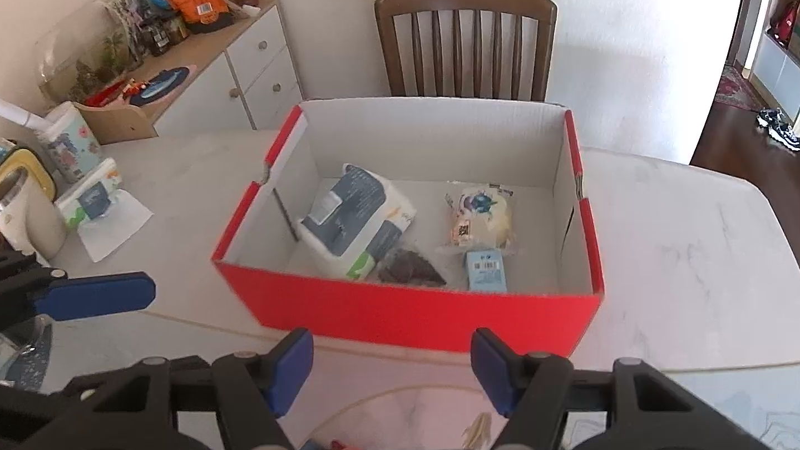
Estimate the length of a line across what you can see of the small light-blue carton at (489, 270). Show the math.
Real size ≈ 3.3 cm
Edges: (467, 274), (504, 269)
Apparent size = √((504 - 467)² + (274 - 269)²) = 37 px
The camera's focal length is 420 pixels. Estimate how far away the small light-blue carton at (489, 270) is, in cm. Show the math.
Distance = focal length × real size / apparent size = 420 × 3.3 / 37 = 37.5 cm
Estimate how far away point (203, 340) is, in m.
0.37
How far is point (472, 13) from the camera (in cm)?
93.3
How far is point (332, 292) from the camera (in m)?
0.28
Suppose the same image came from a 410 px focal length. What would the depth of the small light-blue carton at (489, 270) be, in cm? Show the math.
Distance = focal length × real size / apparent size = 410 × 3.3 / 37 = 36.6 cm
